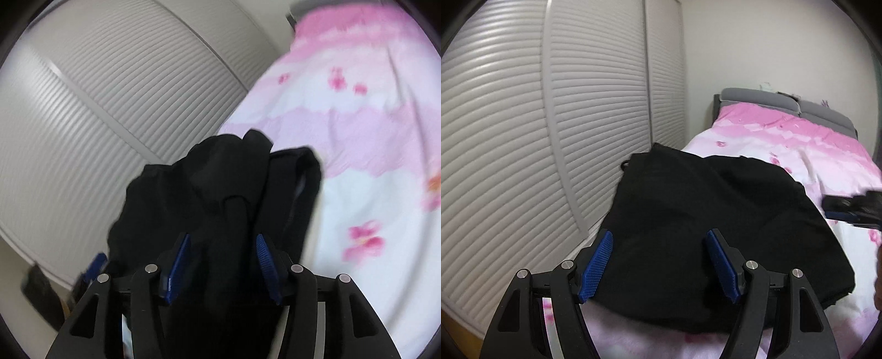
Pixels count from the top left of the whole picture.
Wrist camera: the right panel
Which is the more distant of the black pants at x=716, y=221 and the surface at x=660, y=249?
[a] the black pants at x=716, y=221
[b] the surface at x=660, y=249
a
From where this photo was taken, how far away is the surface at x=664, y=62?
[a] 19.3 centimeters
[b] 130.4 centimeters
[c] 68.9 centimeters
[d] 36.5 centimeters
b
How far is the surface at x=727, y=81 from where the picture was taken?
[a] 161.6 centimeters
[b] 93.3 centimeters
a
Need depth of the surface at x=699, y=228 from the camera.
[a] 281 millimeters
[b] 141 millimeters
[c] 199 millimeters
b
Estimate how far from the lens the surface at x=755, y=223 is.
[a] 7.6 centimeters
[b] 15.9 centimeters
b
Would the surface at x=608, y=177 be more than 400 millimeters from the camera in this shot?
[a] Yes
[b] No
a
